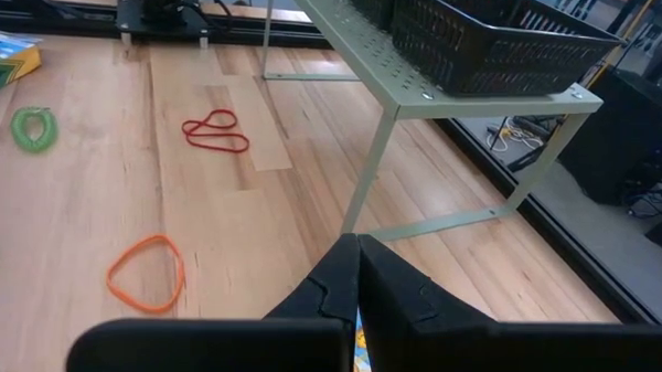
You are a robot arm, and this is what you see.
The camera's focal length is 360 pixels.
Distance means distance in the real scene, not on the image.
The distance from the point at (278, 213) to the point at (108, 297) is 15cm.
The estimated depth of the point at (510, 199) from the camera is 43cm.
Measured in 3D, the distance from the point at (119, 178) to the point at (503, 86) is 34cm.
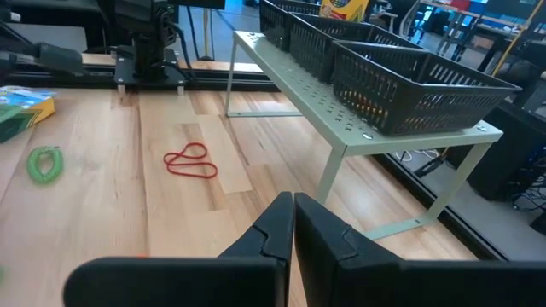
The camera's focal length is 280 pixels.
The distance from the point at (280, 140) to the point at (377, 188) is 18cm.
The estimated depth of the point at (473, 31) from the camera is 284cm.
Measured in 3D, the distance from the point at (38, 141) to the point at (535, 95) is 304cm.
